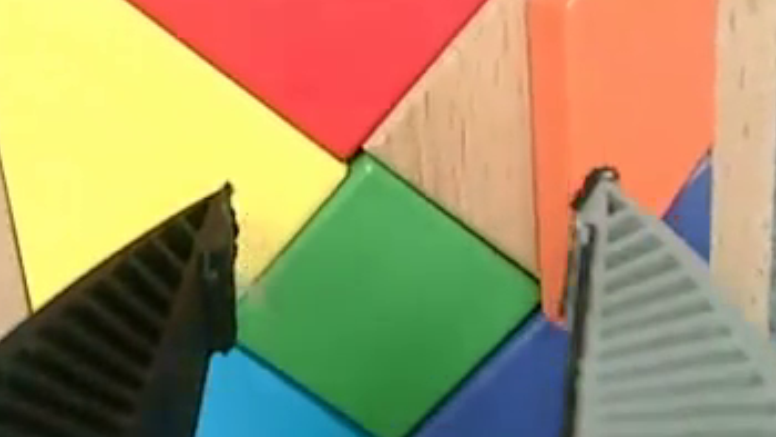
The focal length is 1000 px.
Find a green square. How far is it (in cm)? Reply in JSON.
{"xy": [384, 307], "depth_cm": 14.9}
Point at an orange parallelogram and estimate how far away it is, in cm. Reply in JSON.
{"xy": [626, 27], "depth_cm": 13.6}
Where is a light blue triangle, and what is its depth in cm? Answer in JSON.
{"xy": [271, 418], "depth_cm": 15.6}
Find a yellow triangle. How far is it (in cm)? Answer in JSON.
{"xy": [96, 118], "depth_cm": 14.0}
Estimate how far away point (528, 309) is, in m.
0.15
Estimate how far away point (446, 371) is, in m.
0.15
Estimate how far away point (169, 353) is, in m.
0.11
